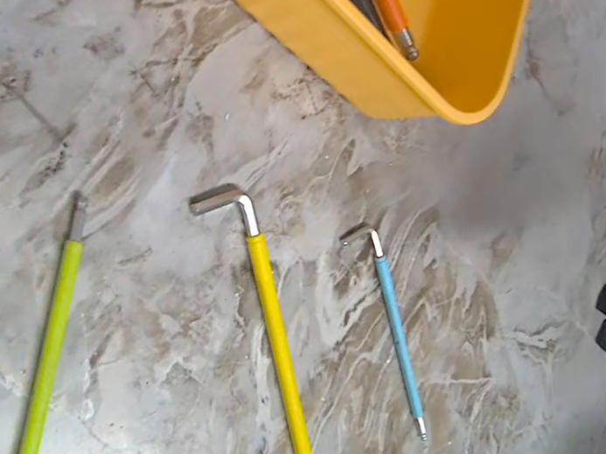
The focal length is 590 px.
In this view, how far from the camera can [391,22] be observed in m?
0.38

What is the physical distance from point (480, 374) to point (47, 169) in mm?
357

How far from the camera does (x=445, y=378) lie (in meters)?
0.44

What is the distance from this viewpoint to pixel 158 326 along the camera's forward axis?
0.905 feet

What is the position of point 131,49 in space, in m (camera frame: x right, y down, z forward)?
(-0.081, -0.077, 0.263)

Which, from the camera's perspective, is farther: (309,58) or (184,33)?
(309,58)

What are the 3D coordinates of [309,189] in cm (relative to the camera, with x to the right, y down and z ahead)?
(0.0, -2.0, 34.7)

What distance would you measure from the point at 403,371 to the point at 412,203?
103mm

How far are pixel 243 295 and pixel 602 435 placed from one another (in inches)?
17.88

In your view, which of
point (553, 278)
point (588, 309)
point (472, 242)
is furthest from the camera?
point (588, 309)

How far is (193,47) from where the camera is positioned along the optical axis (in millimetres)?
288

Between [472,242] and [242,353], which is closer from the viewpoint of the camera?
[242,353]

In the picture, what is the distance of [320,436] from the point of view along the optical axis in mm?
355

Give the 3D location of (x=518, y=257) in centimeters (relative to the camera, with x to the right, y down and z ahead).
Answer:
(16.2, 2.2, 51.4)

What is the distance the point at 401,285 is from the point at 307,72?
14.7cm

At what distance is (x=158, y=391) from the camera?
0.28 metres

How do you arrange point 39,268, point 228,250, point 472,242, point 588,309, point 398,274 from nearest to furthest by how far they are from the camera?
point 39,268, point 228,250, point 398,274, point 472,242, point 588,309

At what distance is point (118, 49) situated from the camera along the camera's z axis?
0.26 m

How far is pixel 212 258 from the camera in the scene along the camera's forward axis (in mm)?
298

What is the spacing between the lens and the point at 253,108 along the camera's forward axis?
31.7cm

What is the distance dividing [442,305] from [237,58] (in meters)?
0.23

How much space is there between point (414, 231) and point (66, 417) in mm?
256

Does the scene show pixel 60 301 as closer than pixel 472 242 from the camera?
Yes
